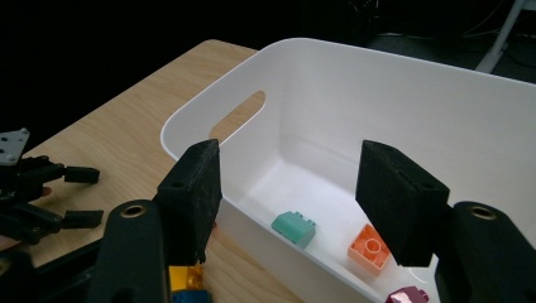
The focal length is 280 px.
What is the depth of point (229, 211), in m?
0.178
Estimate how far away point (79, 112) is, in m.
0.848
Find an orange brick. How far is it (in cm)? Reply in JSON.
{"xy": [369, 248], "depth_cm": 25.9}
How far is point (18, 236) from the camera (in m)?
0.285
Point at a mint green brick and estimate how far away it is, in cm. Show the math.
Location: (295, 227)
Edges: (277, 216), (312, 238)
Apparent span = sqrt((312 - 277)^2 + (238 - 216)^2) = 41 px
Real span ≈ 4.2 cm
Distance from the camera = focal length * real span / apparent span = 280 * 4.2 / 41 = 28.7 cm
